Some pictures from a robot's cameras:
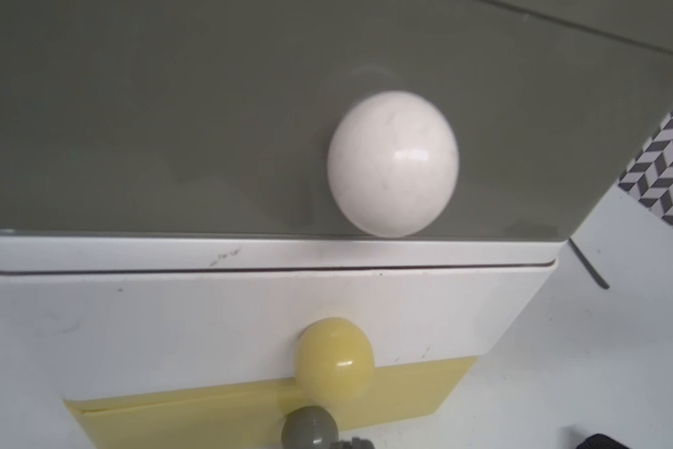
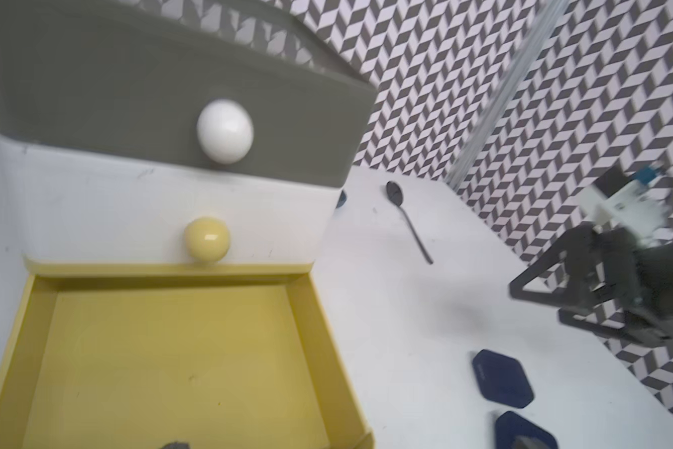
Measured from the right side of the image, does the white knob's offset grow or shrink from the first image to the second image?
Grow.
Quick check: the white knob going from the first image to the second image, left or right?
Left.
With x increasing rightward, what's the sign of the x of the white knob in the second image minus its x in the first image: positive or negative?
Negative.
